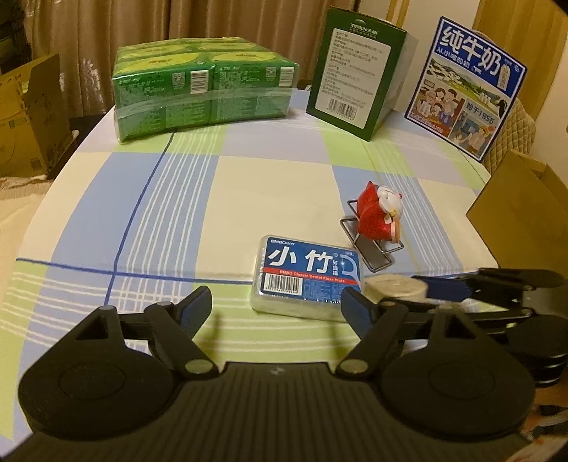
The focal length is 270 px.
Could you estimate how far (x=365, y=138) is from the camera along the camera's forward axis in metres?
0.414

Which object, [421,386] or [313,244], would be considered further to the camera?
[313,244]

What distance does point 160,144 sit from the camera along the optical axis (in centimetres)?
31.5

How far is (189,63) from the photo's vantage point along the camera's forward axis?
287mm

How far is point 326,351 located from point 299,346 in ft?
0.070

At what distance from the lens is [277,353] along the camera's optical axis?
0.176 m

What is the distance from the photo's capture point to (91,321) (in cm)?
7.3

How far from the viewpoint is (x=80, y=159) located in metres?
0.274

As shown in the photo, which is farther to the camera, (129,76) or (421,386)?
(129,76)

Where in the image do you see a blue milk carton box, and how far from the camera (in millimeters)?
(465,85), 413 millimeters

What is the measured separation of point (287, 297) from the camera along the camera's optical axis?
0.180 metres

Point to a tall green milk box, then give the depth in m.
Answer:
(355, 67), 0.347 m

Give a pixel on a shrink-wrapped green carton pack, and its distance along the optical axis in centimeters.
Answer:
[202, 94], 31.2 centimeters

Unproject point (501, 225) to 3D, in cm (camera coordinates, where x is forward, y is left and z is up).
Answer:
(26.7, -30.7, 0.1)

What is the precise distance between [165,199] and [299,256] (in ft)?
0.499

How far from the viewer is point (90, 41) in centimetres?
85.7

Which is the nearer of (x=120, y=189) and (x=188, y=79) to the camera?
(x=120, y=189)

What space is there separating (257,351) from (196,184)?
18.5 cm

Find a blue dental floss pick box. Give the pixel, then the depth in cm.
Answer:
(309, 273), 19.2 cm

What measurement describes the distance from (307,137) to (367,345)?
14.06 inches

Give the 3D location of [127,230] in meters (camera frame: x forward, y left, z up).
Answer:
(0.222, 0.141, -0.004)

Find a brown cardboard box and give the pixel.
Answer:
(522, 210)
